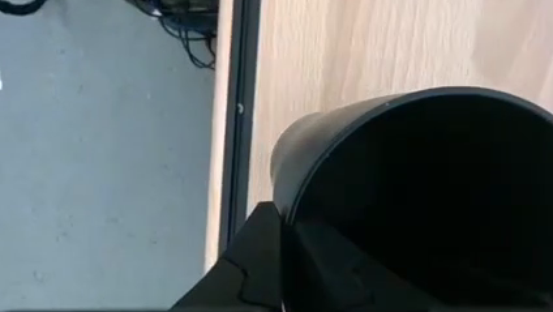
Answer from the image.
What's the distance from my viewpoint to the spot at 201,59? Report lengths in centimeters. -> approx. 103.5cm
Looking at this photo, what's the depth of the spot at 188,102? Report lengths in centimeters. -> approx. 109.9cm
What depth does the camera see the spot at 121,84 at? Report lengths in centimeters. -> approx. 111.3cm
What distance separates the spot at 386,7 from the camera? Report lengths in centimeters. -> approx. 24.1cm
